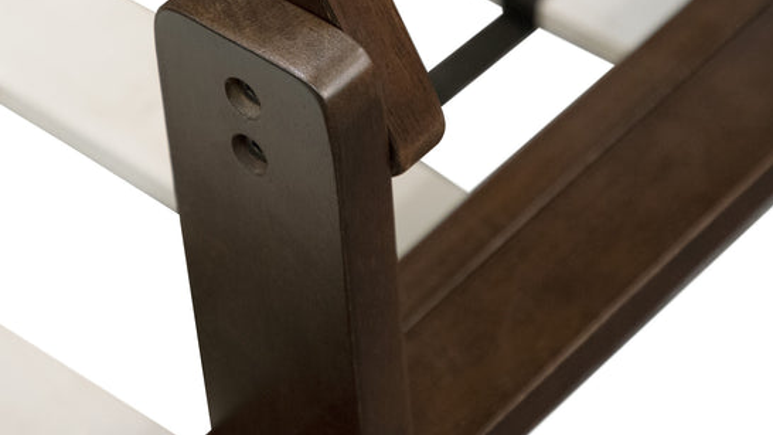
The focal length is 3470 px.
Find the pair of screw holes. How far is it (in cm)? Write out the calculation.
Location: (247, 111)
Endpoints: (237, 78), (255, 173)
Apparent span = √((255 − 237)² + (173 − 78)²) = 97 px
Real span ≈ 3.3 cm
Depth = focal length × real span / apparent span = 3470 × 3.3 / 97 = 118.1 cm
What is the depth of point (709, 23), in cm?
146.1
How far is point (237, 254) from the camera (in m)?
1.243
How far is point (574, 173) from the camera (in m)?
1.407
